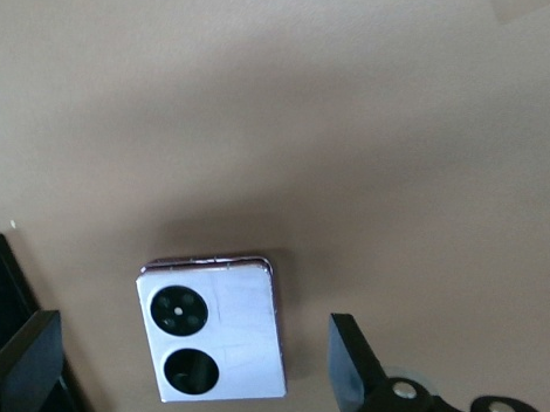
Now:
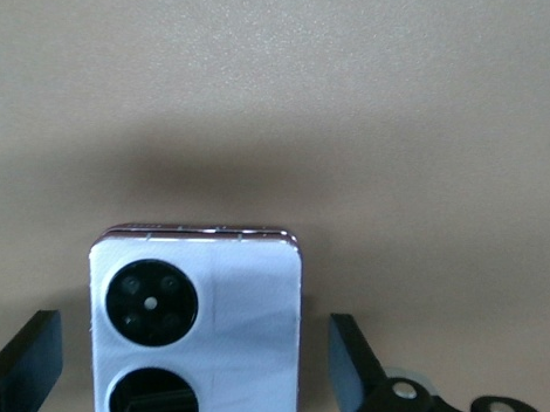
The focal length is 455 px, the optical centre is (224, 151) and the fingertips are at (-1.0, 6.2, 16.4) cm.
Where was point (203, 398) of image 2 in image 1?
[220, 364]
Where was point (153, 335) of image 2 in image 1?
[183, 329]
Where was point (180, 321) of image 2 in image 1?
[198, 319]
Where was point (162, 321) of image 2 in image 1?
[186, 321]
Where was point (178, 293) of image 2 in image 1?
[194, 303]
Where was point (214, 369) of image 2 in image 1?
[224, 346]
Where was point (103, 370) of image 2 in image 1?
[156, 351]
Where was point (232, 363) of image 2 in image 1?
[235, 342]
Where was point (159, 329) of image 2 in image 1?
[186, 325]
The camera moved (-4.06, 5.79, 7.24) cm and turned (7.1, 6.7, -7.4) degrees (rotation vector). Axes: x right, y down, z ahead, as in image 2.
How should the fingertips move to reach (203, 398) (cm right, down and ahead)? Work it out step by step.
In image 1: (220, 364)
Lens distortion: small
Without the rotation = (220, 364) rotated by (-7.1, -6.7, 7.4) degrees = (131, 434)
Disparity in x = 131 - 203 = -72 px
Pixels from centre = 131 - 224 = -93 px
Depth = (focal length * move right - pixels from centre * move ahead) / disparity = (455 * (-4.06) - (-93) * 7.24) / (-72) = (-1847.3 - (-673.32)) / (-72) = -1173.98 / (-72) = 16.3 cm
Right of the camera = (x - centre x) * depth / focal length = (203 - 224) * 16.3 / 455 = -0.8 cm
Down from the camera = (y - centre y) * depth / focal length = (398 - 151) * 16.3 / 455 = 8.8 cm
From the fingertips = (right, down, depth) - fingertips = (-0.8, 8.8, 16.3) - (-1.0, 6.2, 16.4) = (0.2, 2.6, -0.1) cm
Would closing now pinch that exact spot? no
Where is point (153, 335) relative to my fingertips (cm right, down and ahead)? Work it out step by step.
In image 1: (183, 329)
Lens distortion: small
Without the rotation = (183, 329) rotated by (-7.1, -6.7, 7.4) degrees = (96, 391)
Disparity in x = 96 - 153 = -57 px
Pixels from centre = 96 - 224 = -128 px
Depth = (focal length * move right - pixels from centre * move ahead) / disparity = (455 * (-4.06) - (-128) * 7.24) / (-57) = (-1847.3 - (-926.72)) / (-57) = -920.58 / (-57) = 16.2 cm
Right of the camera = (x - centre x) * depth / focal length = (153 - 224) * 16.2 / 455 = -2.5 cm
Down from the camera = (y - centre y) * depth / focal length = (335 - 151) * 16.2 / 455 = 6.6 cm
From the fingertips = (right, down, depth) - fingertips = (-2.5, 6.6, 16.2) - (-1.0, 6.2, 16.4) = (-1.5, 0.4, -0.2) cm
Would closing now pinch that exact spot? yes
